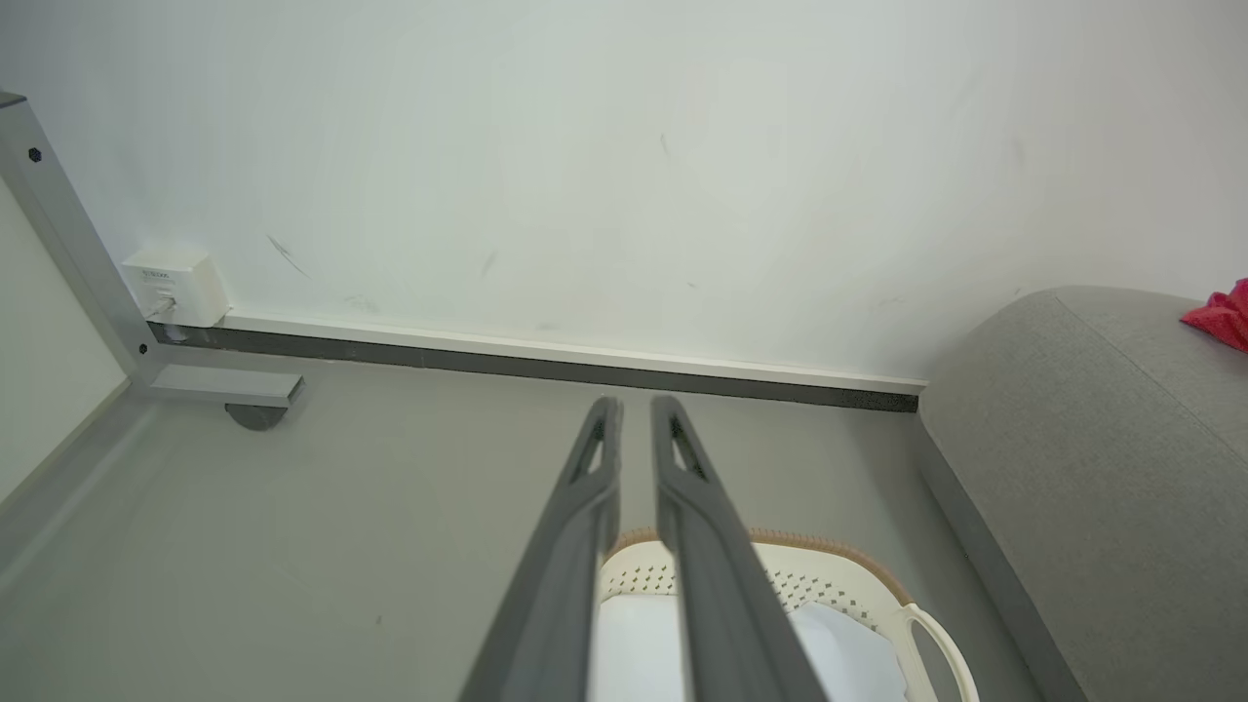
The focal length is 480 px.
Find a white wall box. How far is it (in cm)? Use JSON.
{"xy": [175, 285], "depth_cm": 58.6}
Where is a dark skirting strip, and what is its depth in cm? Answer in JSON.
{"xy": [547, 366], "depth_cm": 74.7}
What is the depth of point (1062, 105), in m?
0.52
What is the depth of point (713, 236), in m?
0.62
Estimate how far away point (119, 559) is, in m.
0.47
